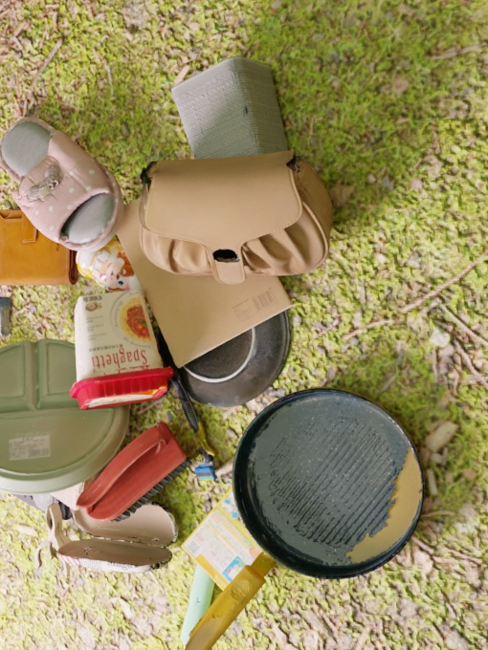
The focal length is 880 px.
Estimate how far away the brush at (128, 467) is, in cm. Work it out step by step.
Edge pixels: (86, 515), (175, 438)
Real size parallel to the image plane ≈ 14.2 cm
Apparent size = √((175 - 86)² + (515 - 438)²) = 118 px
Distance = focal length · real size / apparent size = 880 · 14.2 / 118 = 105.9 cm
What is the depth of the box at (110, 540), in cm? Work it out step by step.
Edge pixels: (48, 537), (176, 537)
Real size parallel to the image plane ≈ 16.1 cm
Apparent size = 176 - 48 = 128 px
Distance = focal length · real size / apparent size = 880 · 16.1 / 128 = 110.7 cm
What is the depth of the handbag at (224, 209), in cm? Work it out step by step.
Edge pixels: (139, 225), (332, 211)
Real size parallel to the image plane ≈ 20.3 cm
Apparent size = √((332 - 139)² + (225 - 211)²) = 194 px
Distance = focal length · real size / apparent size = 880 · 20.3 / 194 = 92.1 cm
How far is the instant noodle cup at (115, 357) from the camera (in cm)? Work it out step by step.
Edge pixels: (124, 290), (124, 405)
Real size parallel to the image plane ≈ 13.6 cm
Apparent size = 405 - 290 = 115 px
Distance = focal length · real size / apparent size = 880 · 13.6 / 115 = 104.1 cm
